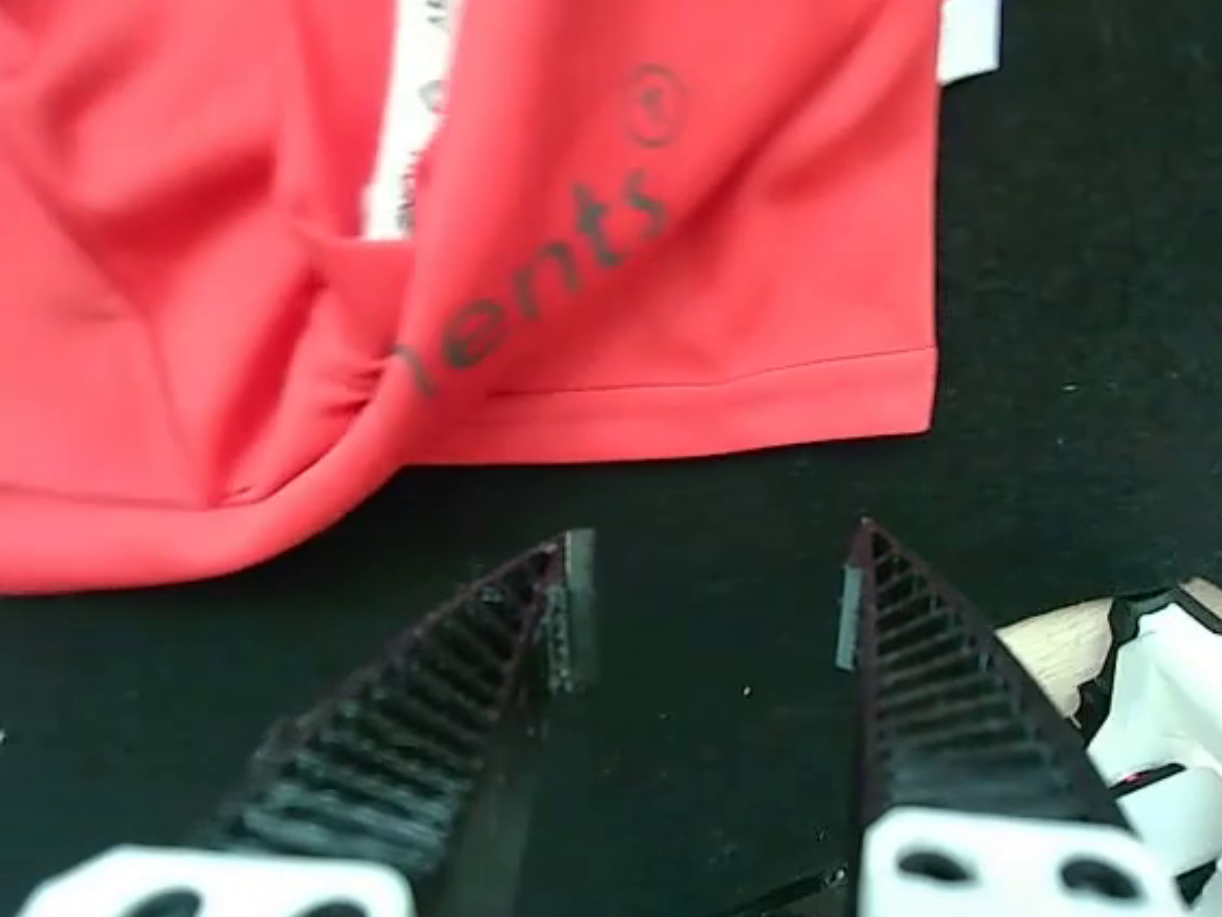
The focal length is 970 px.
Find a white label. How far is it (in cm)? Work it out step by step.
Pixel: (967, 44)
Endpoints: (942, 32), (998, 36)
Apparent size = √((998 - 942)² + (36 - 32)²) = 56 px
True size ≈ 1.0 cm
Depth = focal length × true size / apparent size = 970 × 1.0 / 56 = 17.3 cm
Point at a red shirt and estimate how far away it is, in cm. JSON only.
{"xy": [368, 200], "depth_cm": 18.0}
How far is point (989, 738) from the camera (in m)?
0.092
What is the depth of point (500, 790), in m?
0.099
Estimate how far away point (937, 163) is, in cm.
19.0
